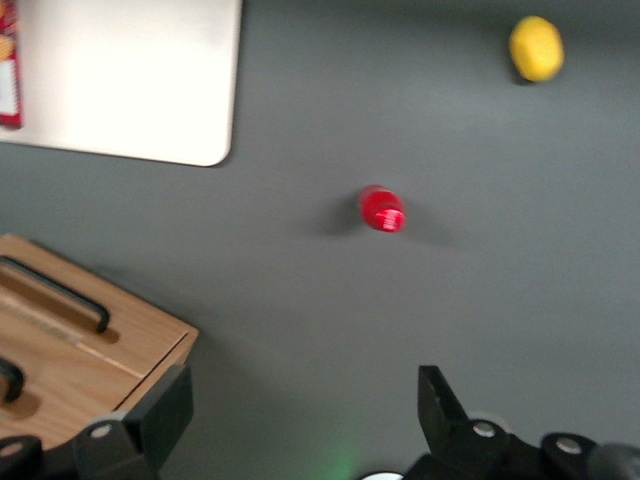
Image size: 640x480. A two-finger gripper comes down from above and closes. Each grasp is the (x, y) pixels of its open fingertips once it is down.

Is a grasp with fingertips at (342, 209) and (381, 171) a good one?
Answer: No

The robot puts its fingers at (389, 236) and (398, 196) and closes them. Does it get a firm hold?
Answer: Yes

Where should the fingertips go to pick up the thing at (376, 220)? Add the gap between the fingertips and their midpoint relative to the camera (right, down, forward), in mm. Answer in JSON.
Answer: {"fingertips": [[364, 232], [404, 196]], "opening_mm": 62, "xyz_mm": [68, -30, 442]}

